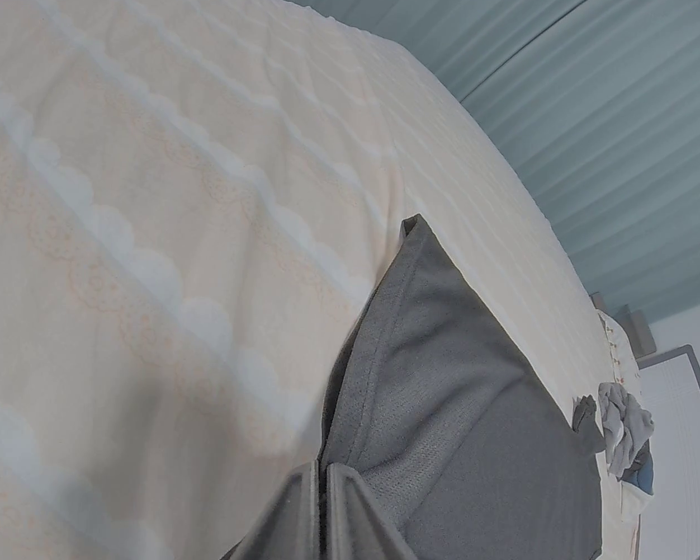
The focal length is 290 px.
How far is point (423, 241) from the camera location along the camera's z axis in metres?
0.20

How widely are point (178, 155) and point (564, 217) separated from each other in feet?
5.67

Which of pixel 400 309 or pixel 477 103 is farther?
pixel 477 103

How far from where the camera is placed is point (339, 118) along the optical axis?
0.27 meters

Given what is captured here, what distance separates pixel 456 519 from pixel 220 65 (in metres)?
0.37

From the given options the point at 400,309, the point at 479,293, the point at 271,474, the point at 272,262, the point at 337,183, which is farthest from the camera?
the point at 479,293

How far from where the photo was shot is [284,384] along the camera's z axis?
11.4 centimetres

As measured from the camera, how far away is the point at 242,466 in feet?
0.29

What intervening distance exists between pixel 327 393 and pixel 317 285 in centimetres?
5.6

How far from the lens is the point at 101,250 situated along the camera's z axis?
0.09 m

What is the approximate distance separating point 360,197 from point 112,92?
17.7cm

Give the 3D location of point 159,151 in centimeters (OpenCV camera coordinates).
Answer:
(-9.6, -7.0, 12.6)

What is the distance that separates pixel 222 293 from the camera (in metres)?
0.11

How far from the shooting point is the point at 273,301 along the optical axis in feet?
0.42

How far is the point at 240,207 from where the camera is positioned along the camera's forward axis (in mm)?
140

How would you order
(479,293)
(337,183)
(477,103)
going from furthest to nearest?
(477,103) → (479,293) → (337,183)

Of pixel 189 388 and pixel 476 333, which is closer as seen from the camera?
pixel 189 388

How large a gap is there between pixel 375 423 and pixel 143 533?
10.4 cm

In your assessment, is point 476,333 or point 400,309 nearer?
point 400,309

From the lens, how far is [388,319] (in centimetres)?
15.1

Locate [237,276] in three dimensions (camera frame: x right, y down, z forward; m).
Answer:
(-0.049, -0.003, 0.122)

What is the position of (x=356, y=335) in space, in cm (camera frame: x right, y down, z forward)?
(0.4, 2.7, 14.1)
